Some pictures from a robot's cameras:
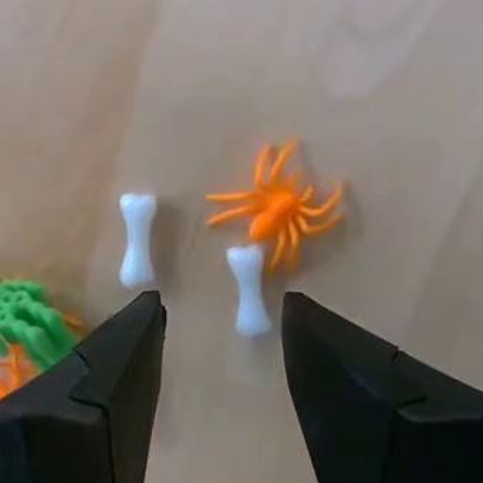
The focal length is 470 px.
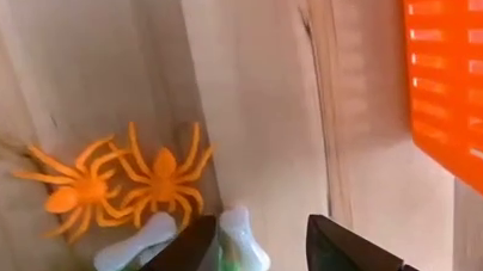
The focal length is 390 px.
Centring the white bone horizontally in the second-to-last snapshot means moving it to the right.
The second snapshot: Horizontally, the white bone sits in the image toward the left.
